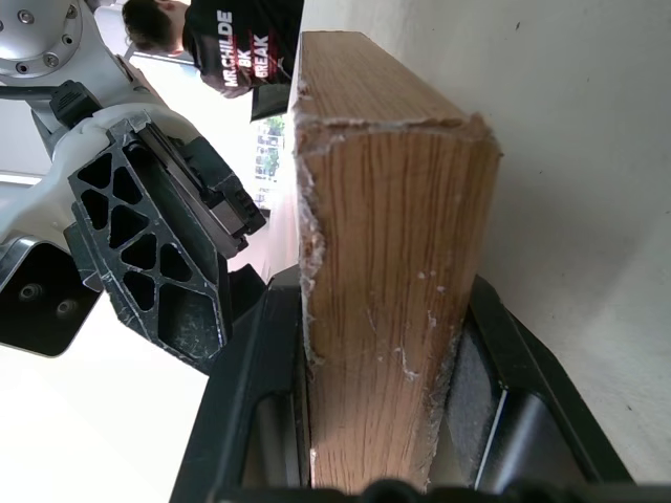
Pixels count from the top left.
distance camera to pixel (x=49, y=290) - 14.4 centimetres
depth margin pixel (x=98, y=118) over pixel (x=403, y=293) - 10.0 centimetres
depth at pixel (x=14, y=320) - 13.7 centimetres
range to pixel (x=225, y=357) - 6.6 centimetres
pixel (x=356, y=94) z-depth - 7.3 centimetres
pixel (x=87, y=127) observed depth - 15.9 centimetres
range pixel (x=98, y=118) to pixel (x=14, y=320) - 8.3 centimetres
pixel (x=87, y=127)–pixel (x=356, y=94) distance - 13.4 centimetres
